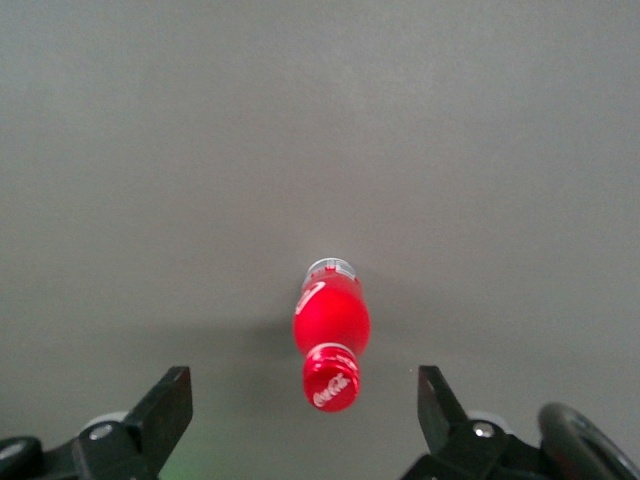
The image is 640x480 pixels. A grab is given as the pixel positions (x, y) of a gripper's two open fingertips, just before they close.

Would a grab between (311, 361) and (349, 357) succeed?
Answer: No

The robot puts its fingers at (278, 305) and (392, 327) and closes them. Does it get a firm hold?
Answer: No

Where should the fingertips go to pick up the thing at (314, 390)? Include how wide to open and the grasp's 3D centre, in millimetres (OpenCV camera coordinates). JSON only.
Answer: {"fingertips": [[285, 361], [375, 356]], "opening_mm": 48, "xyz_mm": [3, 63, 203]}

